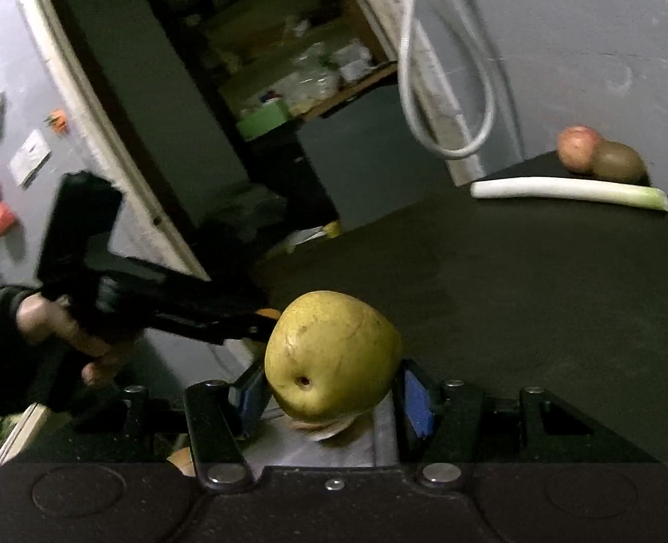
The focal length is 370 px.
The z-distance from the camera to the surface at 327,55 is 1.783 m.
The z-distance from the camera to the surface at 595,342 is 0.204 m.
The z-distance from the camera to the yellow-green pear located at 334,356 is 0.121 m.
The z-distance from the camera to the surface at 381,201 is 1.206 m.
